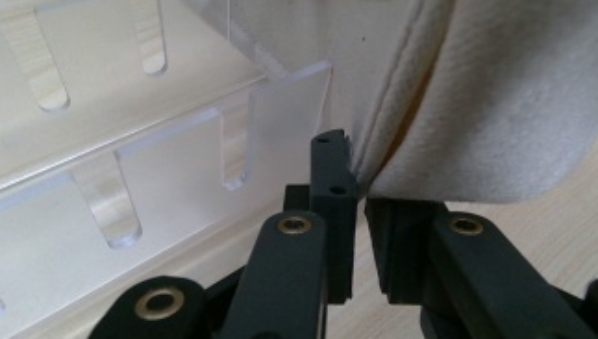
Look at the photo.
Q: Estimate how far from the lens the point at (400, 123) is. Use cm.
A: 7.6 centimeters, roughly.
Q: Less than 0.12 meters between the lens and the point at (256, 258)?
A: Yes.
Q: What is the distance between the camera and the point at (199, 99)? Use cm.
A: It's about 19.7 centimeters away.
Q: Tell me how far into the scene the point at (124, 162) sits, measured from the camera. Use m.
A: Maybe 0.104 meters.
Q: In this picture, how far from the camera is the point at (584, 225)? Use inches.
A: I'd say 7.0 inches.
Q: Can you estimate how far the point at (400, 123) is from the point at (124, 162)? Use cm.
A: Somewhere around 6.9 centimeters.
